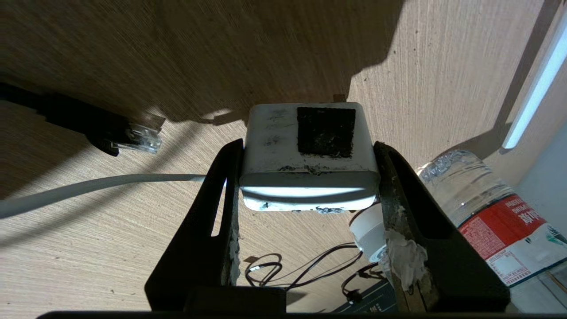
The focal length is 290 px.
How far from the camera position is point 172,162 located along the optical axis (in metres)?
0.149

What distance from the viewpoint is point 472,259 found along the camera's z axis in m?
0.077

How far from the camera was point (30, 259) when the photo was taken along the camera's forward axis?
158 millimetres

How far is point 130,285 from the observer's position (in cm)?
22.0

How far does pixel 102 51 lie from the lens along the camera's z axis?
0.326 feet

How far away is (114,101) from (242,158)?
55mm

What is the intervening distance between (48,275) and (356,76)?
0.215 m

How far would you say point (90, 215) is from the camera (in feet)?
0.500

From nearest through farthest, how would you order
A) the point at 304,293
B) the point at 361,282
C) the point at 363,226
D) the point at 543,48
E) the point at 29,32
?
the point at 29,32, the point at 543,48, the point at 363,226, the point at 304,293, the point at 361,282

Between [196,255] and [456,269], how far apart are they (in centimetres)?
6.9

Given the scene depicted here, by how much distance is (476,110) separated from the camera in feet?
0.782

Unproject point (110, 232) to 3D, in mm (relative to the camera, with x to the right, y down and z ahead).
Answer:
(-102, 42, 169)

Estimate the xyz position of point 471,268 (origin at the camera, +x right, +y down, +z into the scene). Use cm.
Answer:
(4.9, 2.8, 7.4)

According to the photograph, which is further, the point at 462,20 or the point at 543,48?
the point at 543,48

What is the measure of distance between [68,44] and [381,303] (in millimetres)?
758

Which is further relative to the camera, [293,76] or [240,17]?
[293,76]

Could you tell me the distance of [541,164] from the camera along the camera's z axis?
0.512m

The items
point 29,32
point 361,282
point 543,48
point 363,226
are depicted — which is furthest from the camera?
point 361,282

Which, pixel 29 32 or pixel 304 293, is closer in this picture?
pixel 29 32

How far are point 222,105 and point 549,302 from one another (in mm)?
265

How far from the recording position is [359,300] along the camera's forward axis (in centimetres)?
65.2

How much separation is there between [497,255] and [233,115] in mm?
233

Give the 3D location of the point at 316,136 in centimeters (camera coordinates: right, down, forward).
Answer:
(1.4, -1.1, 12.4)
